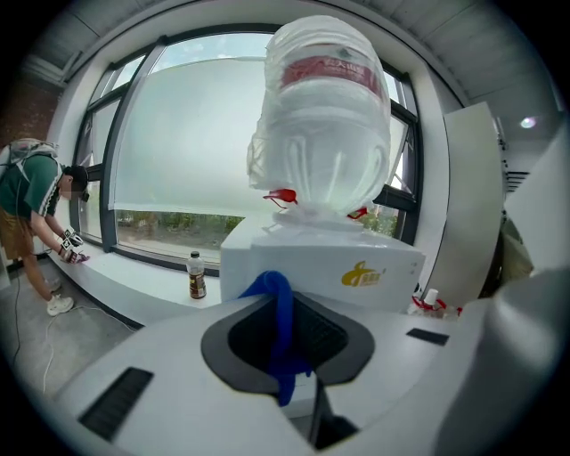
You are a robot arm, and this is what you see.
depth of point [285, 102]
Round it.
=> Estimated at 6 inches.
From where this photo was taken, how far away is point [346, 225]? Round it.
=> Maybe 8 inches.
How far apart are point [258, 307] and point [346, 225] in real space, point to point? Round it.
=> It's about 7 inches.
